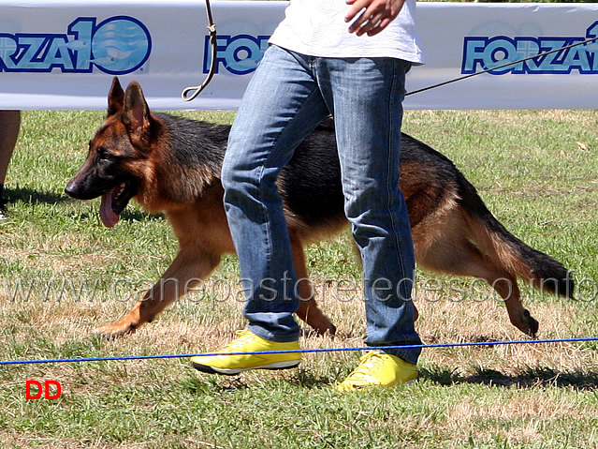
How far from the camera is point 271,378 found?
6961 mm

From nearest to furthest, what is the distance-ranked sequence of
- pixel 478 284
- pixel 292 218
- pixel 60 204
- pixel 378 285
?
pixel 378 285, pixel 292 218, pixel 478 284, pixel 60 204

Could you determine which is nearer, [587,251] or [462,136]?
[587,251]

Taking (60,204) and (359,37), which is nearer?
(359,37)

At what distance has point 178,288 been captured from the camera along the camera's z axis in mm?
8813

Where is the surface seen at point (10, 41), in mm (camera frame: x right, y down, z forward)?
(-2269, -1436, 13547)

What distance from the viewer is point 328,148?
9.22 metres

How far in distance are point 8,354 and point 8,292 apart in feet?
6.62

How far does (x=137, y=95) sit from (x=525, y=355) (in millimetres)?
2349

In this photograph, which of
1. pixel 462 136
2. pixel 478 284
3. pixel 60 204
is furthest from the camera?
pixel 462 136

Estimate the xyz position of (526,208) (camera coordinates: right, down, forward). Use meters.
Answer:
(1.88, -0.13, 14.23)

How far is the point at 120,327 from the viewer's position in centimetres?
846

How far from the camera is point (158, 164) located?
882cm

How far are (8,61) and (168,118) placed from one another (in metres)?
4.71

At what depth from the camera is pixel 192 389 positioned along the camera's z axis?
6.67 m

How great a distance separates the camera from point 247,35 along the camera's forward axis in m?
14.2

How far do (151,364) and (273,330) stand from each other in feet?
2.63

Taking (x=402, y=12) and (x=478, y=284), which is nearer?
(x=402, y=12)

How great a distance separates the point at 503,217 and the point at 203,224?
523 centimetres

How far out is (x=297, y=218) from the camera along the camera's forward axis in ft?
28.9

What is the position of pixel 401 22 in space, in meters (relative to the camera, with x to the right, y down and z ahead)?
(0.37, -0.73, 6.21)

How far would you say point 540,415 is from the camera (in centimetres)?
630

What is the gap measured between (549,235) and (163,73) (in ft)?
12.4
